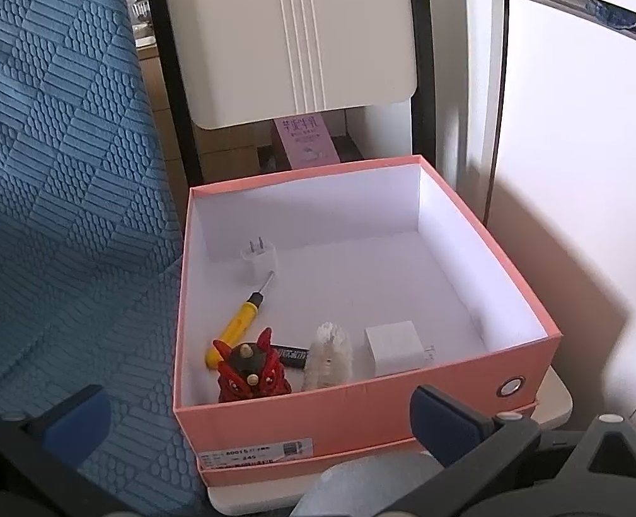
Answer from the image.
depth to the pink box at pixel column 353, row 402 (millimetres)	317
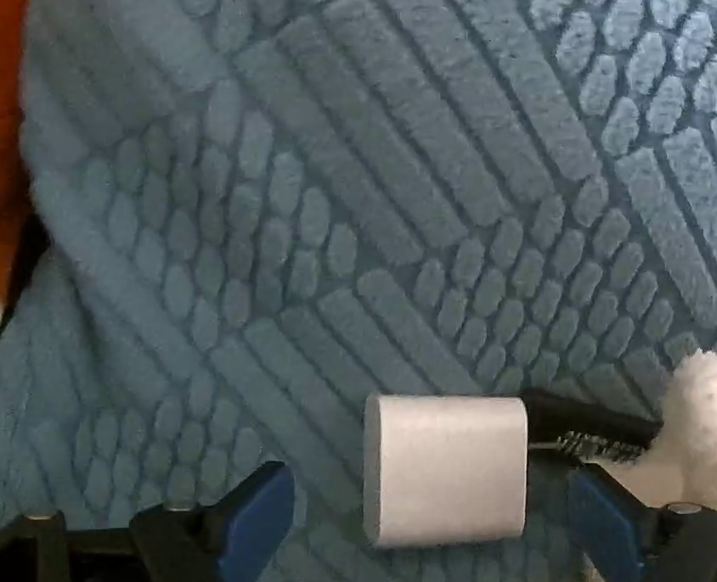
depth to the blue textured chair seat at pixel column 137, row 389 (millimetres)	161
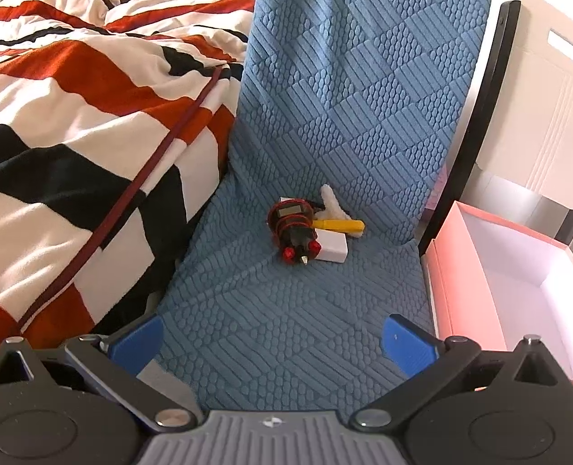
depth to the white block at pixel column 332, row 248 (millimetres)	519
